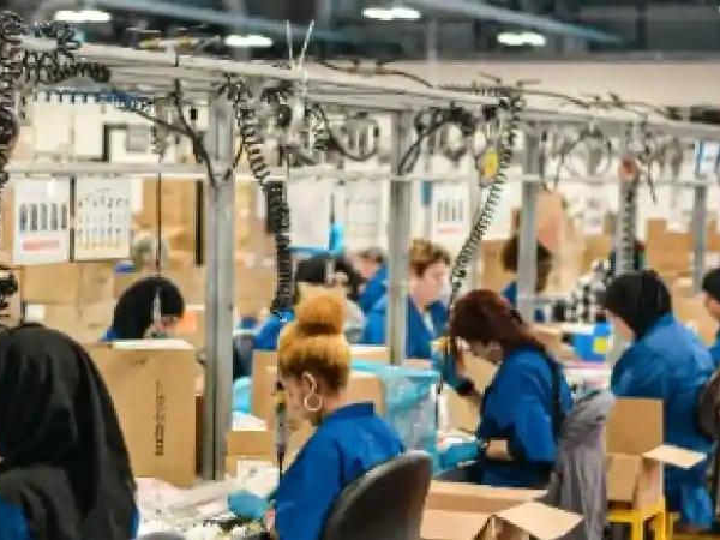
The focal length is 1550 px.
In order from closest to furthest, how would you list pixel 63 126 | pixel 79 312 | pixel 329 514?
pixel 329 514 < pixel 79 312 < pixel 63 126

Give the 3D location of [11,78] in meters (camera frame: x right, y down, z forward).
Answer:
(-0.67, -0.37, 2.95)

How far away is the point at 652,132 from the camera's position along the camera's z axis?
6.85 metres

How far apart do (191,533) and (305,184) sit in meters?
1.55

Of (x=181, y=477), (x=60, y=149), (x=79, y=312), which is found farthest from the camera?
(x=60, y=149)

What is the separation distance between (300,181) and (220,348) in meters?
0.80

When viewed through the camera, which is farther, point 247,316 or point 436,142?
point 247,316

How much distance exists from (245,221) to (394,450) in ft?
18.8

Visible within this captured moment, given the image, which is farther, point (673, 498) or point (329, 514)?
point (673, 498)

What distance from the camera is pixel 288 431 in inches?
163

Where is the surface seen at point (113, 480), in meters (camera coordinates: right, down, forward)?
(-0.43, 0.37, 2.71)

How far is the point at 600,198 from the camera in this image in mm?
10192

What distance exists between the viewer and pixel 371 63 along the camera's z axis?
5601 mm

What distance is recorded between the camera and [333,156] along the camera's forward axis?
7589 millimetres

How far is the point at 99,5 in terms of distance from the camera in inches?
386

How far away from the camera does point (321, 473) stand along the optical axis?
334 cm

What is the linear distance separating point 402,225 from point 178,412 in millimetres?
1576

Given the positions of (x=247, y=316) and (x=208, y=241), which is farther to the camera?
(x=247, y=316)

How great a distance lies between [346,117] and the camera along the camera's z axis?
5622 mm

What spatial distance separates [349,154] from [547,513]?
1.97 m

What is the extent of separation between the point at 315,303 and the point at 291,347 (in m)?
0.20

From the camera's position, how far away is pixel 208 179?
4.08 m

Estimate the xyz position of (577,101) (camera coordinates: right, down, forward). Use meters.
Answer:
(0.88, -0.68, 6.29)
